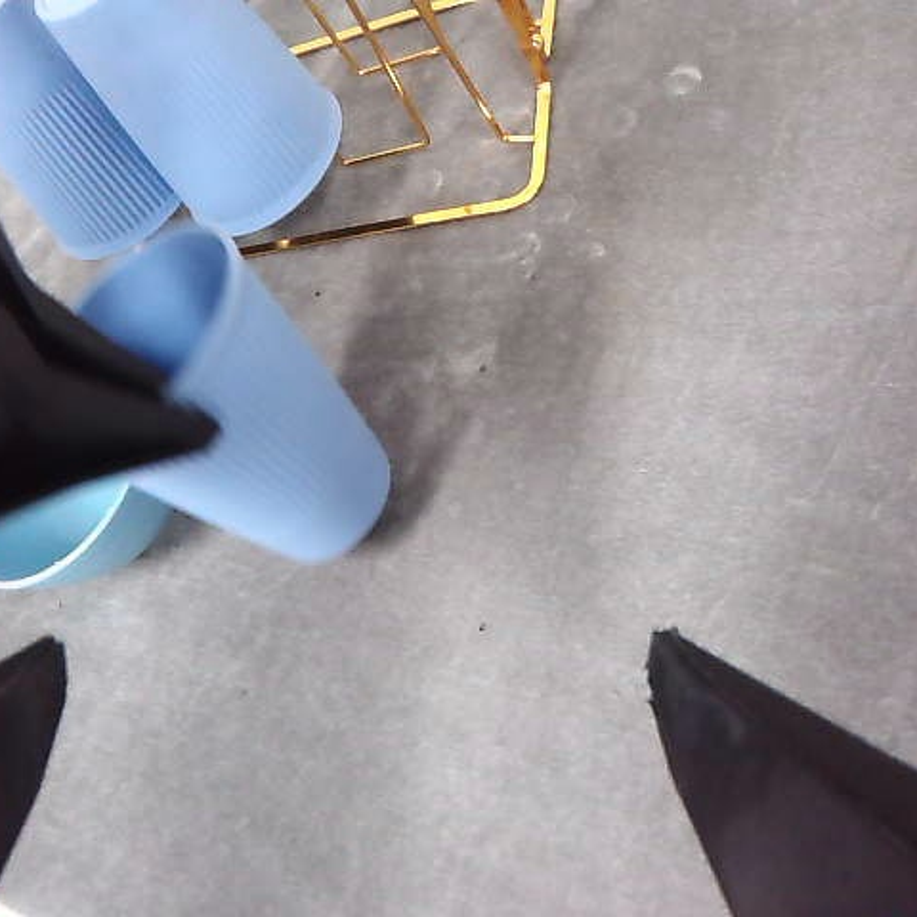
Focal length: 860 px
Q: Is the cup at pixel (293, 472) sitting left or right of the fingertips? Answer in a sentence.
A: To line up with the cup at pixel (293, 472), the gripper must shift left.
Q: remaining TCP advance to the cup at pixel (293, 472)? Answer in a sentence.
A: Measured along the approach axis, the fingertips are short of the cup at pixel (293, 472) by 14.9 cm.
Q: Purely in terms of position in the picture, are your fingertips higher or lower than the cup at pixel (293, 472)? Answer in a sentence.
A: In the picture, the fingertips appear lower than the cup at pixel (293, 472).
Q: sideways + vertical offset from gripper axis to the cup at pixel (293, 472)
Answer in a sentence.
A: To line the gripper up with the cup at pixel (293, 472) in its own frame, it should move 2.1 cm to the left and 3.2 cm down.
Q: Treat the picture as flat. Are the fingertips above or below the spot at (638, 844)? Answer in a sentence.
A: The fingertips appear above the spot at (638, 844) in the picture.
